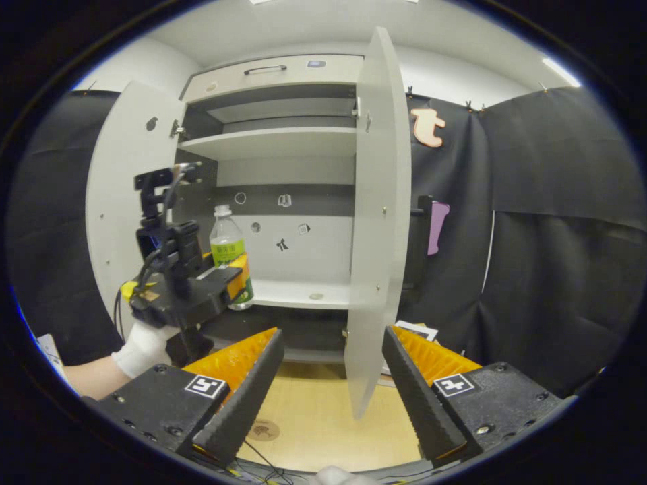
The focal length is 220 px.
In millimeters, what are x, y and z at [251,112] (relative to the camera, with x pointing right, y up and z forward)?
(-219, 450, 514)

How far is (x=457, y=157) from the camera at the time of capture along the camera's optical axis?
0.775 m

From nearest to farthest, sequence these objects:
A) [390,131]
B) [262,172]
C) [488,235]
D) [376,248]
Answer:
[390,131]
[376,248]
[262,172]
[488,235]

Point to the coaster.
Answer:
[264,429]

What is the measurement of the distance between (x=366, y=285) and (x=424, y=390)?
0.226 metres

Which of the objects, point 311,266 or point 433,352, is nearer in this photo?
point 433,352

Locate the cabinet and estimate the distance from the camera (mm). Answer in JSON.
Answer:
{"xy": [273, 144], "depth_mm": 472}

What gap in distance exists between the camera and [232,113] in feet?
1.652

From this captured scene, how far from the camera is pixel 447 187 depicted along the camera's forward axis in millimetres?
809

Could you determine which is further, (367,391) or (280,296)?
(280,296)

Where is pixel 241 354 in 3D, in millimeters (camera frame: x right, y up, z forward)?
(-47, -72, 101)

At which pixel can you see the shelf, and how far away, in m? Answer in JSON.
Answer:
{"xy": [299, 294], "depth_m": 0.479}

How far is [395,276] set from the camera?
19.0 centimetres

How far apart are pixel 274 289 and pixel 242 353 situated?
40.5 centimetres

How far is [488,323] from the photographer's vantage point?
0.796 metres

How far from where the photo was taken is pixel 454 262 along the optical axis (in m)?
0.869

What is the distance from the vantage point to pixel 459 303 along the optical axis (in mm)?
906

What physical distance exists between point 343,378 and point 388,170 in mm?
649

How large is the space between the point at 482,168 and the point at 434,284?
2.264 feet

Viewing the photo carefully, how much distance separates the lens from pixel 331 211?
0.613 m
